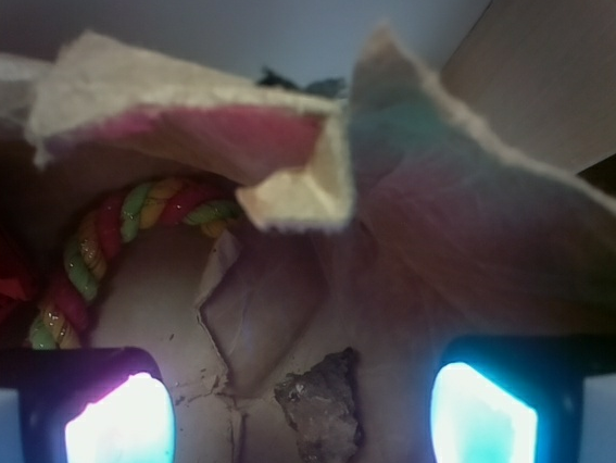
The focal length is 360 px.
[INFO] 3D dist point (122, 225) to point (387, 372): 124 mm
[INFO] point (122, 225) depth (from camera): 139 mm
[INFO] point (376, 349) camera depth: 149 mm
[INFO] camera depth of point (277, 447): 139 mm
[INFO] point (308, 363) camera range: 148 mm
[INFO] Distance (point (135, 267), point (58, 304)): 33 mm
